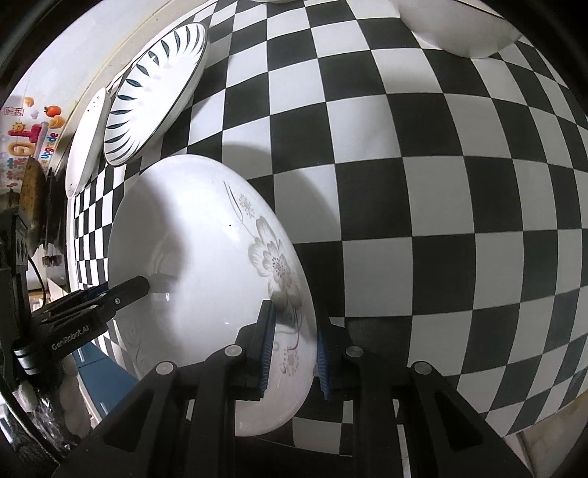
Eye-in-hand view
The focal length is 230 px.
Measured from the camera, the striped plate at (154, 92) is 0.180 m away.
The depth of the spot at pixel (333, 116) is 0.129 m.
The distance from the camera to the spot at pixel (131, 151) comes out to 0.179 m.
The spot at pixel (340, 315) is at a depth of 0.135 m.
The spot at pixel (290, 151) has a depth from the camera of 0.140 m.
